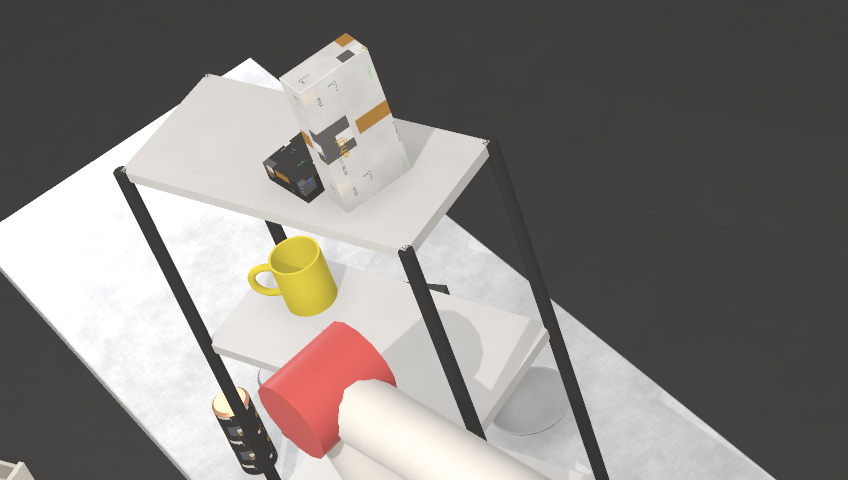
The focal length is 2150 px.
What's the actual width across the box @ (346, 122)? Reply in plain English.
The box @ (346, 122) is roughly 0.10 metres across.

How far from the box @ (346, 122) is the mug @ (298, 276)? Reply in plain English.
The estimated distance from the box @ (346, 122) to the mug @ (298, 276) is 0.41 metres.

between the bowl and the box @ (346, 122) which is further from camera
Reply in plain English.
Ranking the bowl and the box @ (346, 122) by depth, the farther comes out as the bowl.

